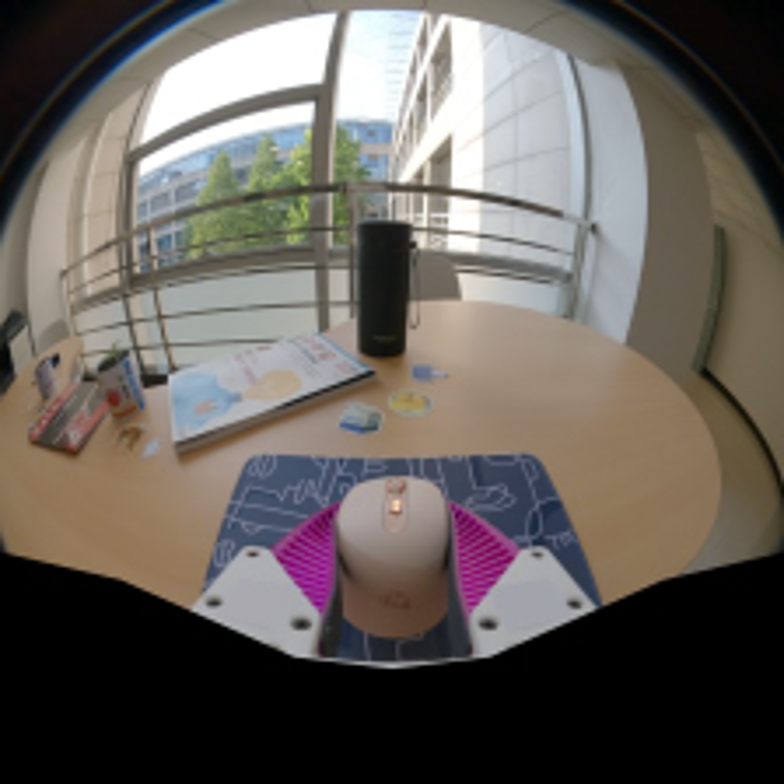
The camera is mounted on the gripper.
### Pushing the book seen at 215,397 rightward: does that bring it nearer the image centre?
1: yes
2: no
1

### If the photo were rotated 180 degrees, which side of the book would the dark cylinder seen at 383,246 be on, left or right?
1: left
2: right
1

